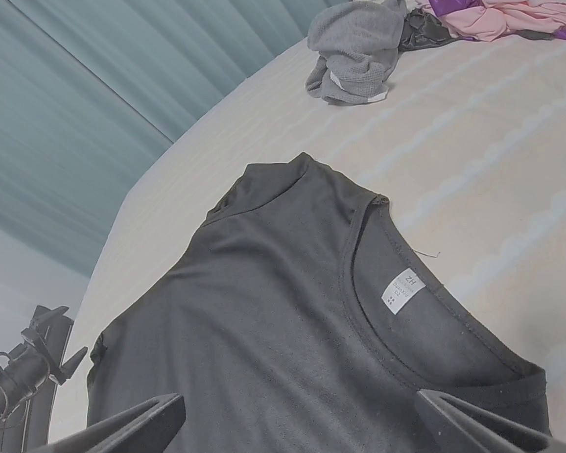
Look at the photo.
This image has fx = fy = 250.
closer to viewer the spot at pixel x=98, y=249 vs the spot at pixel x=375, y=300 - the spot at pixel x=375, y=300
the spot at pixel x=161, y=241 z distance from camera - 514 mm
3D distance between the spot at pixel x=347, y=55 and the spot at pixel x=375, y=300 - 348 mm
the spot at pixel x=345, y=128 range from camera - 340 mm
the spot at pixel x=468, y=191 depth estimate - 182 mm
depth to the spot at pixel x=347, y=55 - 338 mm
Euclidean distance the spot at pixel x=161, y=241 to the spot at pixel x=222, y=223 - 248 mm
